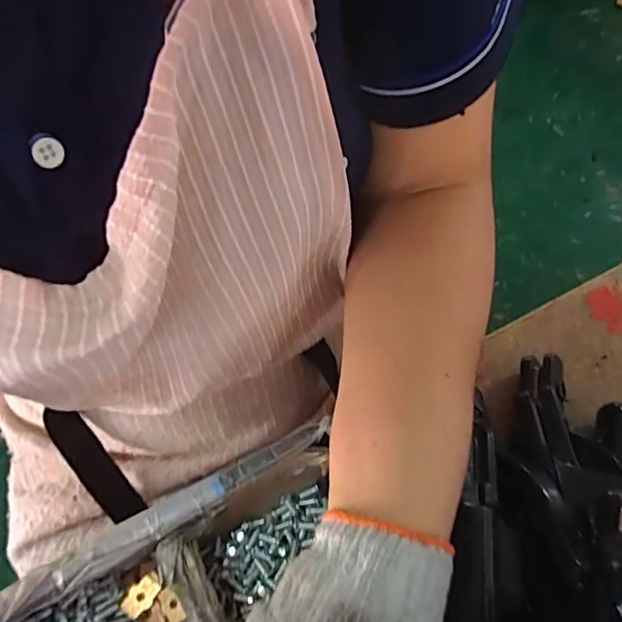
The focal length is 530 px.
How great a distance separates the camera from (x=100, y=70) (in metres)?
0.19

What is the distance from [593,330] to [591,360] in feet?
0.07

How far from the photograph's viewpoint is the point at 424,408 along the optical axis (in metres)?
0.22

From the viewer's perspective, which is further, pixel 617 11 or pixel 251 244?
pixel 617 11

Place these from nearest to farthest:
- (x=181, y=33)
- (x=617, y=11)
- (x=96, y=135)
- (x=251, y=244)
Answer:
(x=181, y=33)
(x=96, y=135)
(x=251, y=244)
(x=617, y=11)

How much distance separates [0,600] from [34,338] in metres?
0.15

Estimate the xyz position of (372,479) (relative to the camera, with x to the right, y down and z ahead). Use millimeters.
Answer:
(25, 68, 207)

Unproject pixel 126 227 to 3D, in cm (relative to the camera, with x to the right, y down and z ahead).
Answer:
(-6.2, -2.7, 19.6)

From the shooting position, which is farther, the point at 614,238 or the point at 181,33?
the point at 614,238

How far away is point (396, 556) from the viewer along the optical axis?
0.18m

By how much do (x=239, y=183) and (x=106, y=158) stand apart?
46mm

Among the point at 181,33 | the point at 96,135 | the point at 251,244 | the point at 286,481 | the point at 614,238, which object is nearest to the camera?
the point at 181,33

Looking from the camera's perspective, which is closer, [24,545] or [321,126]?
[321,126]

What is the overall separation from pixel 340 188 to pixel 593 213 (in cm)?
123.8

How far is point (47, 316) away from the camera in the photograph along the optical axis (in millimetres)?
213

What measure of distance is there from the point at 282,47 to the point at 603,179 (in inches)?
53.78

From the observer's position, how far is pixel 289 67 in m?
0.19

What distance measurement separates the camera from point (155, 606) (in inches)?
11.35

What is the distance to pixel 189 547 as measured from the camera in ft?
0.88

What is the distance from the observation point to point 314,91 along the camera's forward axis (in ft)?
0.65

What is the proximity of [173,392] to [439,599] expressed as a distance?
0.16 m

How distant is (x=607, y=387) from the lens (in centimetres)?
31.0

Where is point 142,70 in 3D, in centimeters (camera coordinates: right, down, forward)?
(-5.3, -7.6, 19.1)
